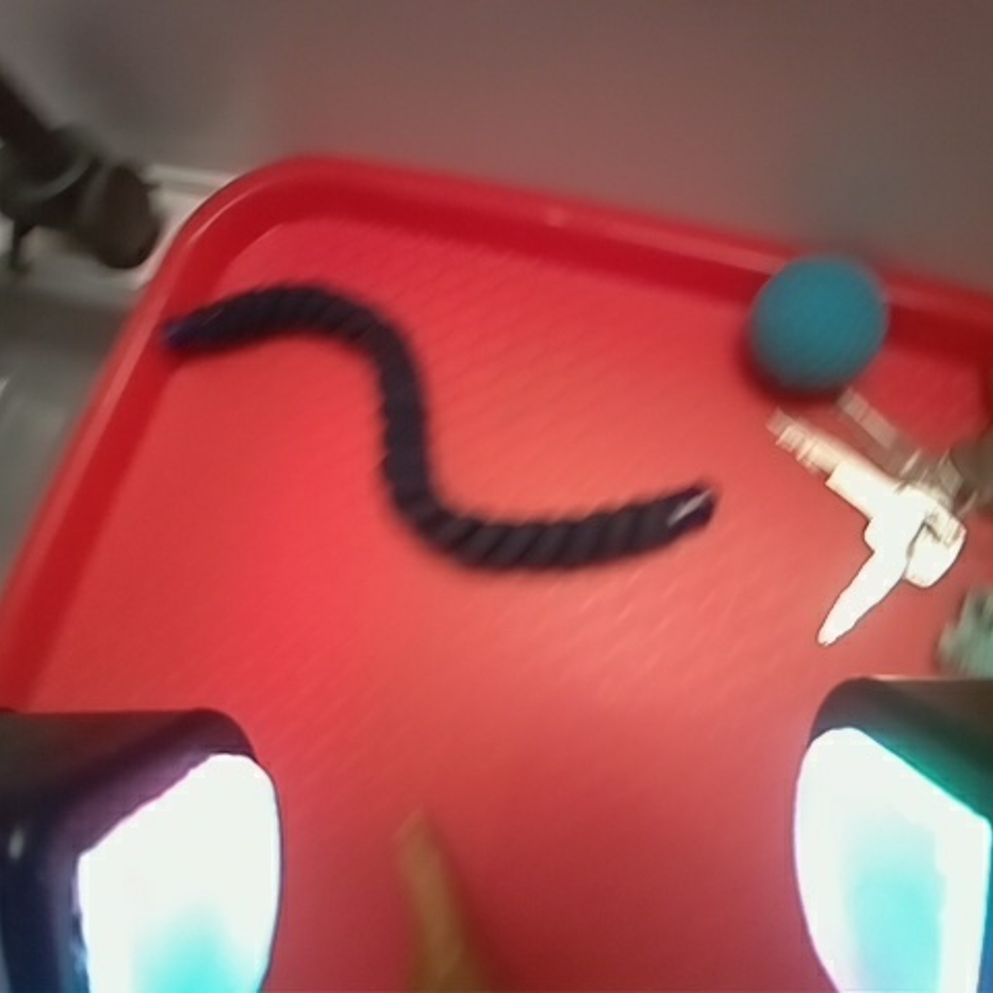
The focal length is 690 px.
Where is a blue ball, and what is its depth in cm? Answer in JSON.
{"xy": [818, 315], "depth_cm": 19.8}
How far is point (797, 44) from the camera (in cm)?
17.5
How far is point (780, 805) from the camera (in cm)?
19.5
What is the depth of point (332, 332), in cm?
24.6
